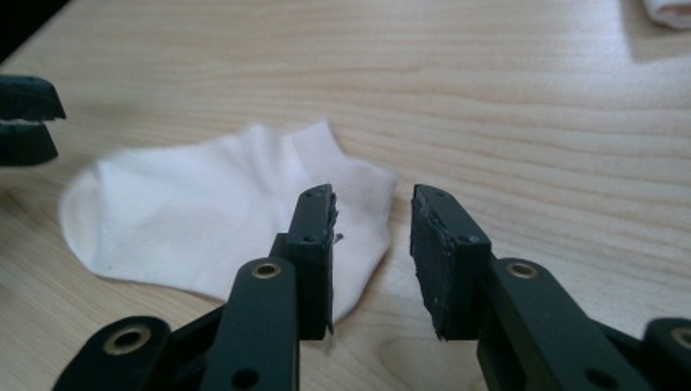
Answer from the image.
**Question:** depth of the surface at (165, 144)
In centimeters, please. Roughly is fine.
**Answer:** 22 cm

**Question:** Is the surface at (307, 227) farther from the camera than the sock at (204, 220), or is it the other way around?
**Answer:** the sock at (204, 220)

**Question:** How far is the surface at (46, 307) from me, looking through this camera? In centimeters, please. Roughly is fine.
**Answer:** 17 cm

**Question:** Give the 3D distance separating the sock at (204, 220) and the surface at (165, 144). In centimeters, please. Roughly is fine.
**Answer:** 8 cm

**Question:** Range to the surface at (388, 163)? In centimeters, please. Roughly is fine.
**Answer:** 15 cm

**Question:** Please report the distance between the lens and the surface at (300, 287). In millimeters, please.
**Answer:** 75 mm

